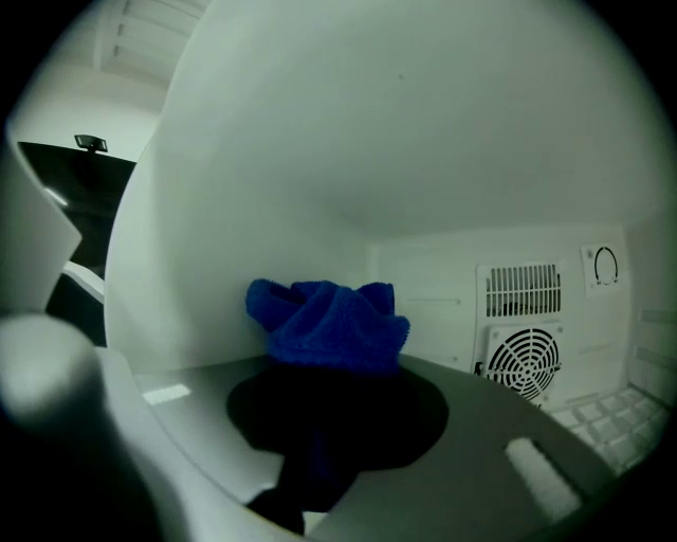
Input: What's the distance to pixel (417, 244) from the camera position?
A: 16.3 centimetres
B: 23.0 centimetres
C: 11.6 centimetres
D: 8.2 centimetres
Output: A
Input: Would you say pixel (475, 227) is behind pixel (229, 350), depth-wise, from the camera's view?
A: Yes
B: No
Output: A
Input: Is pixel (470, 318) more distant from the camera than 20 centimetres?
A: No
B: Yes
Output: A
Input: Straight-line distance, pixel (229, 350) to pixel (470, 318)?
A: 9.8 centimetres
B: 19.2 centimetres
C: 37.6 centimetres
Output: B
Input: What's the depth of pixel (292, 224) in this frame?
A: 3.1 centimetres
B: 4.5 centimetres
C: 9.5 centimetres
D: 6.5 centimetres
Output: C
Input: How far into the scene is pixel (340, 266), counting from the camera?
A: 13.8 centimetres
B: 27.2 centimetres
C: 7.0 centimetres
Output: A
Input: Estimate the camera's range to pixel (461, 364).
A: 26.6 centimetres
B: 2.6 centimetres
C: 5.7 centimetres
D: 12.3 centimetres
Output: D
